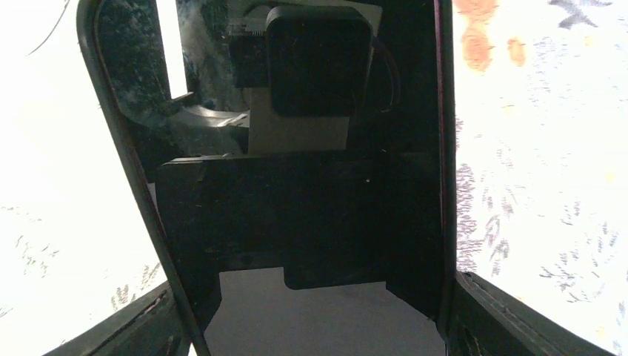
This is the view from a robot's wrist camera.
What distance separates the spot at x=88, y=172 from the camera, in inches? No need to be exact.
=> 6 inches
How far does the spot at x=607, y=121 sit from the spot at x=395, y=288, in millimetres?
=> 306 millimetres
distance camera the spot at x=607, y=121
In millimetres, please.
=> 271 millimetres
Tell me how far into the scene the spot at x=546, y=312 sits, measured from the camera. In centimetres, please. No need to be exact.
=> 25 centimetres
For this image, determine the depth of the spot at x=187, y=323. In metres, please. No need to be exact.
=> 0.09 metres
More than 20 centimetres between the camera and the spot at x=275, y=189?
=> no
